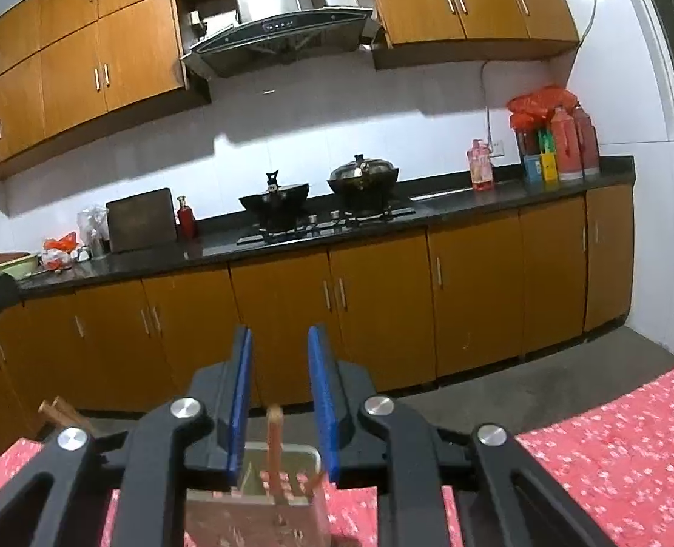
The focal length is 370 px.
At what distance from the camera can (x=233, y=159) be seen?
180.6cm

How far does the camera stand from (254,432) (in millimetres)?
1454

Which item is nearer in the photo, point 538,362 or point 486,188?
point 538,362

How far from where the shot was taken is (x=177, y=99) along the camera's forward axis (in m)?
1.496

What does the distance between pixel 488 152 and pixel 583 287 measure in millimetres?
842

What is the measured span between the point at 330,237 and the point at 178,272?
1.973ft

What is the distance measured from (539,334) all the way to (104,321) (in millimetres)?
1942

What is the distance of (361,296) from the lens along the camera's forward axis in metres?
1.418

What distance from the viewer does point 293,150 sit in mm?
1812

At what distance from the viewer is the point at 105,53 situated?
1274 millimetres

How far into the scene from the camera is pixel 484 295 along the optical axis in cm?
144.9

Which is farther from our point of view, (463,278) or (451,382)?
(451,382)

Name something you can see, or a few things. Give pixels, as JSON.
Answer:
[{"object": "red flowery cloth", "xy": [613, 468]}]

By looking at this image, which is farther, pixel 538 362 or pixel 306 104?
pixel 306 104

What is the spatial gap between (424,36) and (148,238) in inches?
67.85

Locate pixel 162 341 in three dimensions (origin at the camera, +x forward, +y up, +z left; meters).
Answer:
(1.425, -0.299, 0.722)

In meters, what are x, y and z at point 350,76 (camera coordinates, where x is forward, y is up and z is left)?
(1.736, 1.007, -0.097)

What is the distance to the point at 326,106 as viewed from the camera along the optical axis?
1768 millimetres
